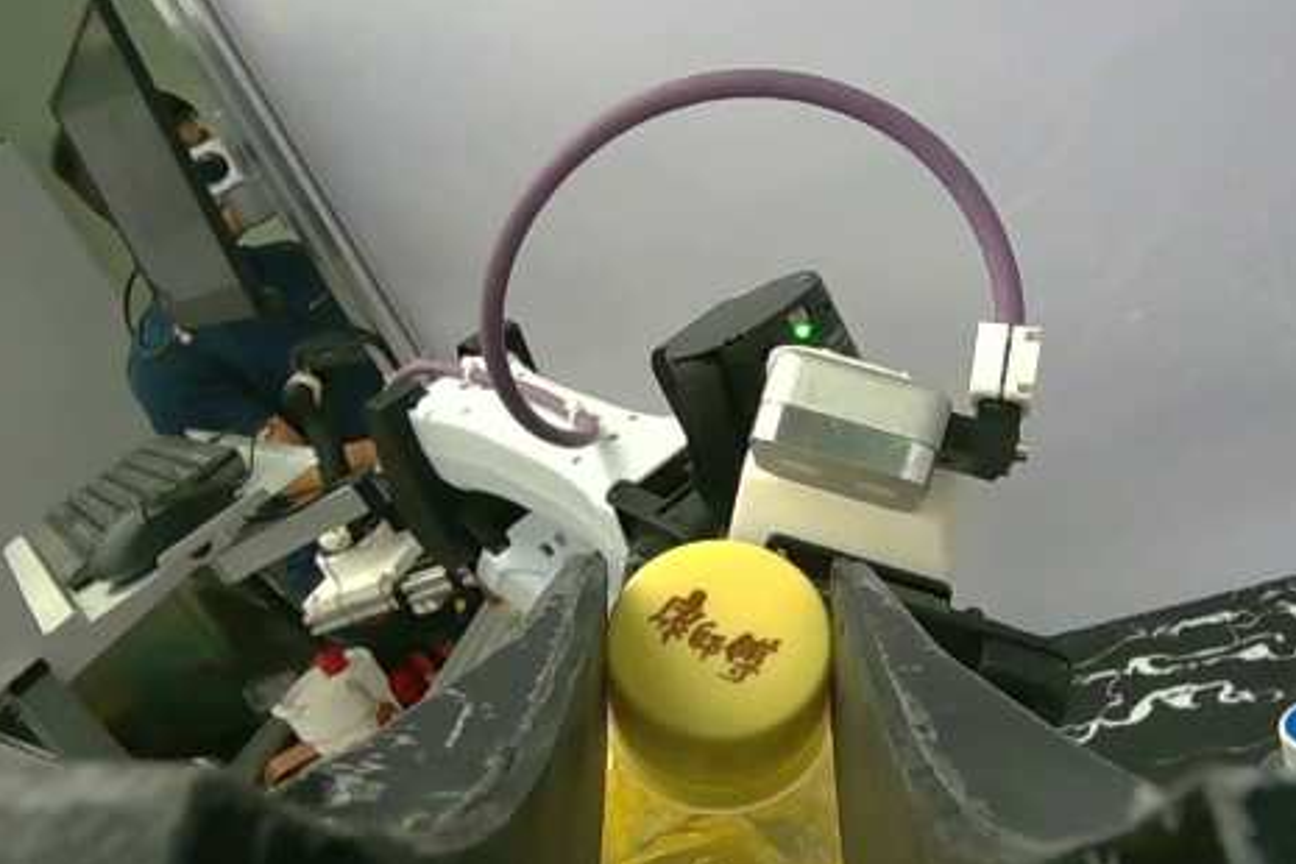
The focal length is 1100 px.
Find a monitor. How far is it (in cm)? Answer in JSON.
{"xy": [135, 157], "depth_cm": 73.5}
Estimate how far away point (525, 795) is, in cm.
7.5
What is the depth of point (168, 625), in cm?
291.5
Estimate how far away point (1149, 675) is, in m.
0.760
